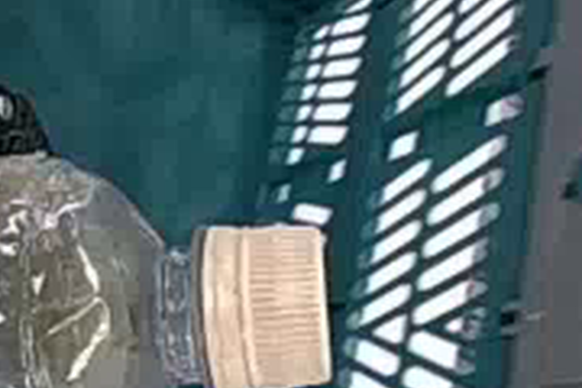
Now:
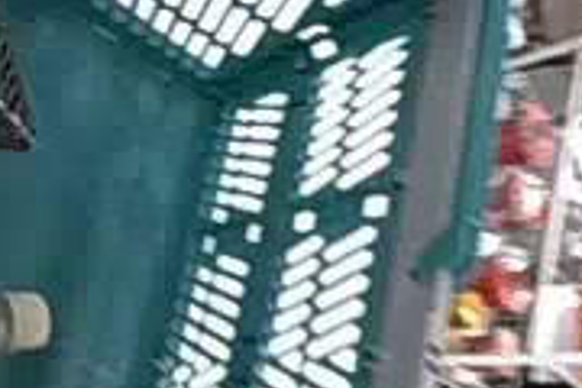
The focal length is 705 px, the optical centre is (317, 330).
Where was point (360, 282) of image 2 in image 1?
[486, 215]
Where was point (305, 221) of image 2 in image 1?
[404, 145]
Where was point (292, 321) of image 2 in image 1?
[390, 278]
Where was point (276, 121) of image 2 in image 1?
[360, 27]
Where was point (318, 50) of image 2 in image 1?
out of view
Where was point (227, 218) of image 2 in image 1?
[302, 156]
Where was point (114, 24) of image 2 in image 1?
out of view
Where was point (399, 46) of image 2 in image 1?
out of view
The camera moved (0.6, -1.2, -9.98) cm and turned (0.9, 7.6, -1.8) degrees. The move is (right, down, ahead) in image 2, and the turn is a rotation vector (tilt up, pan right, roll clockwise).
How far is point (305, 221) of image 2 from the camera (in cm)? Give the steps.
Match in image 1: (404, 145)
Lens distortion: small
Without the rotation = (404, 145) rotated by (-0.9, -7.6, 1.8) degrees = (315, 160)
Shift in y = 160 - 221 = -61 px
Pixels from centre = 160 - 330 = -170 px
Depth = (focal length * move down - pixels from centre * move ahead) / shift = (705 * (-1.2) - (-170) * (-9.98)) / (-61) = (-846 - 1696.6) / (-61) = -2542.6 / (-61) = 41.7 cm
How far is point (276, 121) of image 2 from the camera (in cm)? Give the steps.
Match in image 1: (360, 27)
Lens distortion: small
Without the rotation = (360, 27) rotated by (-0.9, -7.6, 1.8) degrees = (276, 40)
Shift in y = 40 - 121 = -81 px
Pixels from centre = 40 - 330 = -290 px
Depth = (focal length * move down - pixels from centre * move ahead) / shift = (705 * (-1.2) - (-290) * (-9.98)) / (-81) = (-846 - 2894.2) / (-81) = -3740.2 / (-81) = 46.2 cm
